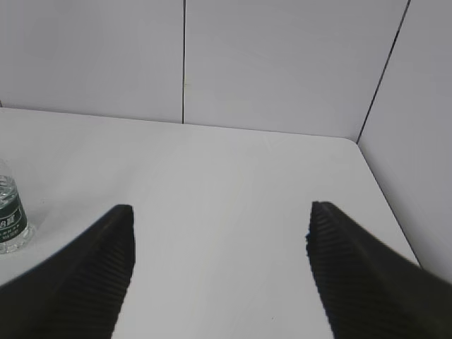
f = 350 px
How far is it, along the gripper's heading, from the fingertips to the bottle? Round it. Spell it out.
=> Twenty-six centimetres
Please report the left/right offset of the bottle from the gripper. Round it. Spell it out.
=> Left twenty-five centimetres
